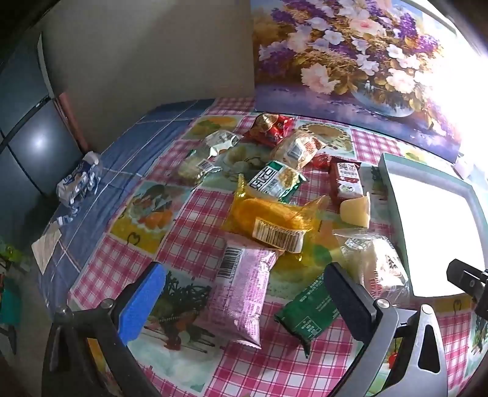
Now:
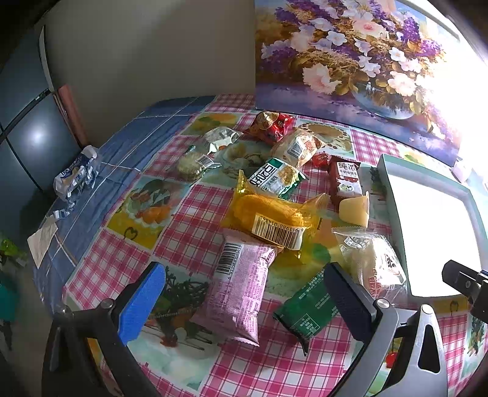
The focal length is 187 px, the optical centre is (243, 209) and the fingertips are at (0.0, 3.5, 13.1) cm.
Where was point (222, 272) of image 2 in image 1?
[223, 276]
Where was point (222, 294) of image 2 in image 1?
[224, 298]
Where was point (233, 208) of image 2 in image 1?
[234, 212]
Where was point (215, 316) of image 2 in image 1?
[217, 320]
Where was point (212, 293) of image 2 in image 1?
[214, 297]
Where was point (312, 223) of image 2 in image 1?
[313, 226]
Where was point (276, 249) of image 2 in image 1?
[276, 252]
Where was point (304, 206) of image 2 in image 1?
[304, 209]
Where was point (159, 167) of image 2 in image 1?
[160, 172]
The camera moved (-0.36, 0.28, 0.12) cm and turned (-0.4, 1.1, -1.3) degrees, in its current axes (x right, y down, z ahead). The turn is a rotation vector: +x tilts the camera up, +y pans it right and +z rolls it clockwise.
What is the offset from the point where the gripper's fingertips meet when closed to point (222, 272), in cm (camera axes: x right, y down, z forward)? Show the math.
Same point in image 1: (223, 276)
Lens distortion: small
With the camera's turn undone = (223, 276) rotated by (0.4, -1.1, 1.3) degrees = (218, 274)
Disparity in x = 218 - 222 = -4 px, too small to triangulate
Estimated depth ~ 15.7 cm
Right of the camera ~ -1.8 cm
Down from the camera ~ 5.5 cm
Offset = (right, down, depth) - fingertips = (-1.8, 5.5, 15.7) - (0.0, 3.5, 13.1) = (-1.8, 2.0, 2.6) cm
Between the fingers? no
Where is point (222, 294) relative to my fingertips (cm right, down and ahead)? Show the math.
Same point in image 1: (224, 298)
Lens distortion: small
With the camera's turn undone = (224, 298) rotated by (0.4, -1.1, 1.3) degrees = (218, 296)
Disparity in x = 218 - 222 = -4 px, too small to triangulate
Estimated depth ~ 14.4 cm
Right of the camera ~ -1.7 cm
Down from the camera ~ 7.1 cm
Offset = (right, down, depth) - fingertips = (-1.7, 7.1, 14.4) - (0.0, 3.5, 13.1) = (-1.7, 3.6, 1.3) cm
Between the fingers? no
